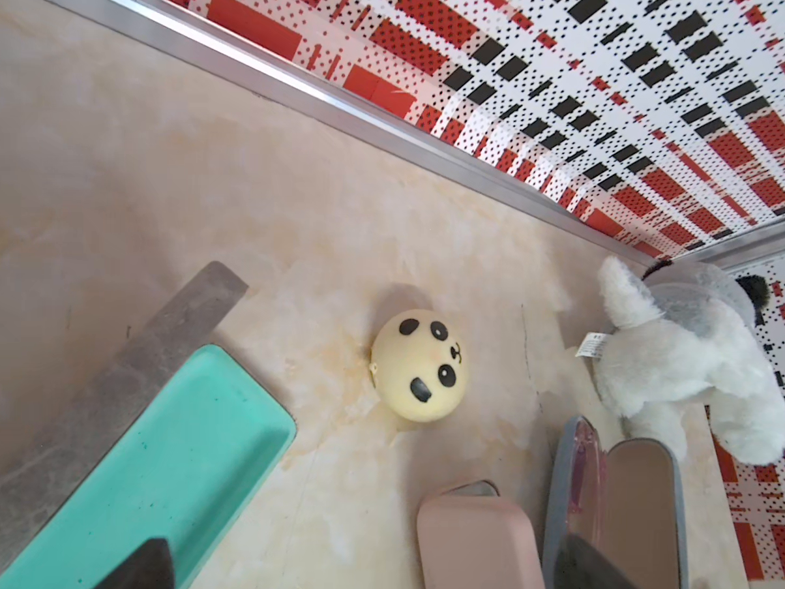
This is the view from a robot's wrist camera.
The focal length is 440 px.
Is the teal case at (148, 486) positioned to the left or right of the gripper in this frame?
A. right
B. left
B
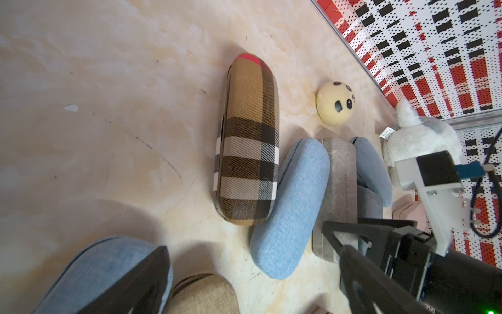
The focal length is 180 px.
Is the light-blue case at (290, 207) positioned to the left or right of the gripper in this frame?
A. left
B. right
B
